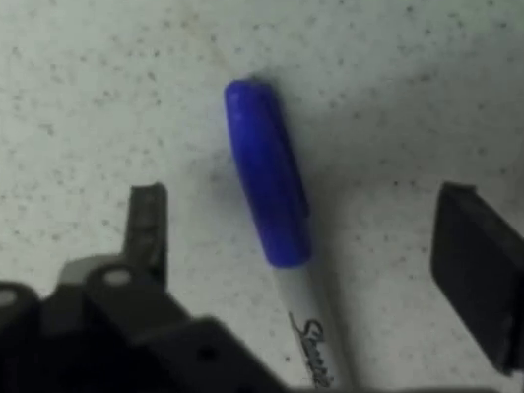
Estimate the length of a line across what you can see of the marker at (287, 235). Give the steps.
Physical span ≈ 1.2 cm
Edges: (262, 243), (307, 229)
Apparent span = √((307 - 262)² + (243 - 229)²) = 47 px
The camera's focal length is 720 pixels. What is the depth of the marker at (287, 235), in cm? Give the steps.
Distance = focal length · physical span / apparent span = 720 · 1.2 / 47 = 18.4 cm
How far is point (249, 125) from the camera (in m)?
0.176
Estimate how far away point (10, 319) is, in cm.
11.0
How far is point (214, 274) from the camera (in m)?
0.205
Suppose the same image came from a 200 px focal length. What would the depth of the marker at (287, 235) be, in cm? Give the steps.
Distance = focal length · physical span / apparent span = 200 · 1.2 / 47 = 5.1 cm
